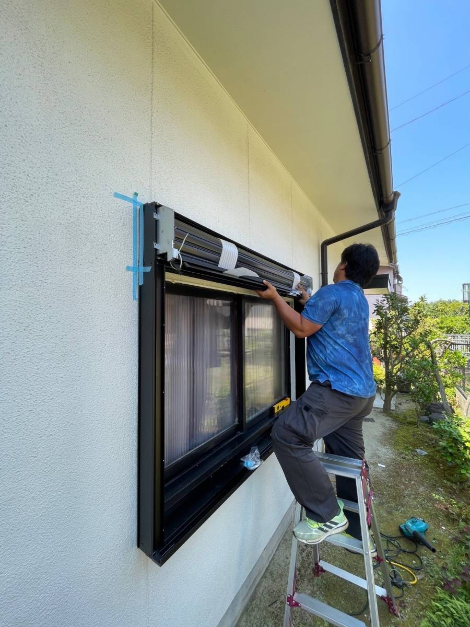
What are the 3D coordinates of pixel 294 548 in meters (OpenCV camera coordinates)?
(0.38, 1.51, 1.70)

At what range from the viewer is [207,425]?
1.67 meters

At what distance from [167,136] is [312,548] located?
10.8 ft

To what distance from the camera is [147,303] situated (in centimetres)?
108

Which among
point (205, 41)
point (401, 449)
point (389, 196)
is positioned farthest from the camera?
point (401, 449)

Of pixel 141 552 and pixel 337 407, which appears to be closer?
pixel 141 552

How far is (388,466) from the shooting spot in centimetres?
363

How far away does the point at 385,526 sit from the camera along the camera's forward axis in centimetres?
261

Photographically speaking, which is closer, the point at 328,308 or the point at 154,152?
the point at 154,152

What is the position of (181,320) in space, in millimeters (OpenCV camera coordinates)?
(-296, 39, 1478)

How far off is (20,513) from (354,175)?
11.2 feet

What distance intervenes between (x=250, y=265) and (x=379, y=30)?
137cm

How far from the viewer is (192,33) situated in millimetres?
1360

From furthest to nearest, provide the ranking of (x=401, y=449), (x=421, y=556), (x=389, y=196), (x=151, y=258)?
(x=401, y=449) → (x=389, y=196) → (x=421, y=556) → (x=151, y=258)

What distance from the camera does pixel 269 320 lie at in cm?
254

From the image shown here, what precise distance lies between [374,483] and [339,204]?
3599 mm

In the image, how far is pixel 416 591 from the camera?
1968 millimetres

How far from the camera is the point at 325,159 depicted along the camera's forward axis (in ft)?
8.24

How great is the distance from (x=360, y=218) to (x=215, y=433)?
12.7 feet

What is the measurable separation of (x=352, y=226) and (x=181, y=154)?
13.1ft

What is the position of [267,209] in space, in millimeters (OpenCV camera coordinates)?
(276, -897, 2275)

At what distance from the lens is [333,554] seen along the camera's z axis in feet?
7.52

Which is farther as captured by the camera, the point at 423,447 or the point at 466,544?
the point at 423,447
